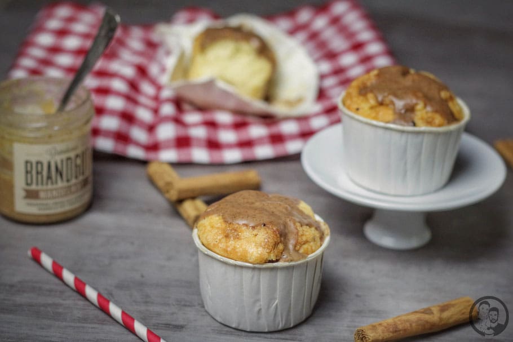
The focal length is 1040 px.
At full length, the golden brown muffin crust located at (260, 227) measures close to 6.7 centimetres.
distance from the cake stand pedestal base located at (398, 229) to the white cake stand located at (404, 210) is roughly 3.8 centimetres
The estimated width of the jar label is 5.0 centimetres.
